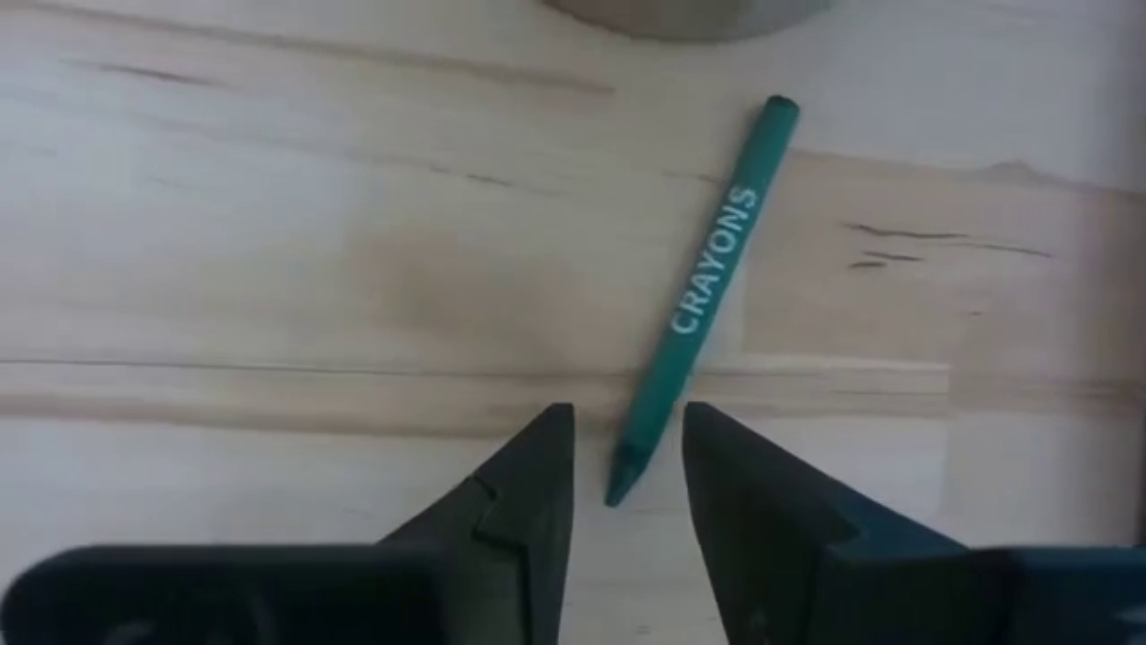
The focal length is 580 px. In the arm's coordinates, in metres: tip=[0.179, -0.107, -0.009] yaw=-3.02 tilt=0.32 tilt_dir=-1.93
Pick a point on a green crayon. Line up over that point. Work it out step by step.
Green crayon: at (697, 307)
Where the gripper would land: (615, 410)
Gap right in the picture: about 0.017 m
Gap up in the picture: about 0.021 m
Picture right, in the arm's axes = (cos(yaw), sin(yaw)) = (cos(-3.02), sin(-3.02)) = (-0.993, -0.121)
Picture up, in the arm's axes = (-sin(yaw), cos(yaw)) = (0.121, -0.993)
Move = gap right * picture right + gap up * picture up = 0.017 * (-0.993, -0.121) + 0.021 * (0.121, -0.993) = (-0.014, -0.023) m
New position = tip + move = (0.179, -0.107) + (-0.014, -0.023) = (0.165, -0.130) m
Length of the move = sqrt((-0.014)^2 + (-0.023)^2) = 0.027 m
Already lined up (within 0.02 m)? 0.027 >= 0.02, so no
